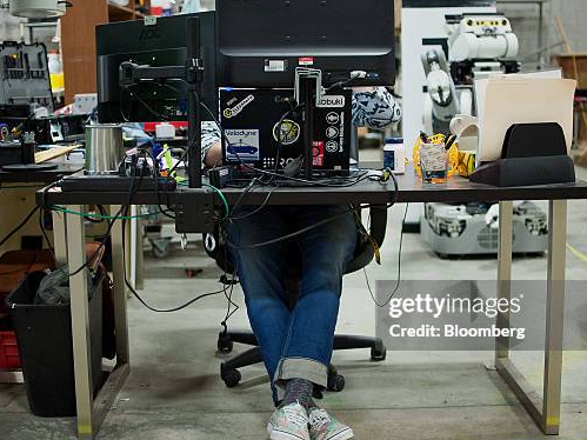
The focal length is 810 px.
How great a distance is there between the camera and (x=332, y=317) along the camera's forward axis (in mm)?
2190

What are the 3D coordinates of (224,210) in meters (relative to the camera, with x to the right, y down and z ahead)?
(-0.18, -0.03, 2.06)

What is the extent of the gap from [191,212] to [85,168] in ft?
1.28

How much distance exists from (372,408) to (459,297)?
4.19ft

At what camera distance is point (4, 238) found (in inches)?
135

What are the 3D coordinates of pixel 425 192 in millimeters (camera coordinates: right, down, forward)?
(337, -71, 2074)

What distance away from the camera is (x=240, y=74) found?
2.13m

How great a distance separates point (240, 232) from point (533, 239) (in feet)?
7.79

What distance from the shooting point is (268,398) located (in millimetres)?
2513

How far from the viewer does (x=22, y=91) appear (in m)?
3.34

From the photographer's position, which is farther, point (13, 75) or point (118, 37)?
point (13, 75)

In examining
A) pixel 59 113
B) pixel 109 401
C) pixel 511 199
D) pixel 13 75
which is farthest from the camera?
pixel 59 113

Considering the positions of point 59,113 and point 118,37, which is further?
point 59,113

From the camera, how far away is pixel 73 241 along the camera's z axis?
2153 mm

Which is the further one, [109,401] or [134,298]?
[134,298]

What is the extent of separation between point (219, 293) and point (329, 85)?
182cm

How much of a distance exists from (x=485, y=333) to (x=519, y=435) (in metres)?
0.91

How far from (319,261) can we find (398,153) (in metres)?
0.40

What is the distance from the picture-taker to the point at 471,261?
14.0ft

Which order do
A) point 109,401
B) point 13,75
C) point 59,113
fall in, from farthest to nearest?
point 59,113, point 13,75, point 109,401

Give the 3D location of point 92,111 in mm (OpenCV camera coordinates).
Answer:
(-1016, -550, 4132)

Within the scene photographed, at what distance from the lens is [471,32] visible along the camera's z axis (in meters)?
4.25

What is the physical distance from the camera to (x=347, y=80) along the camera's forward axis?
210cm
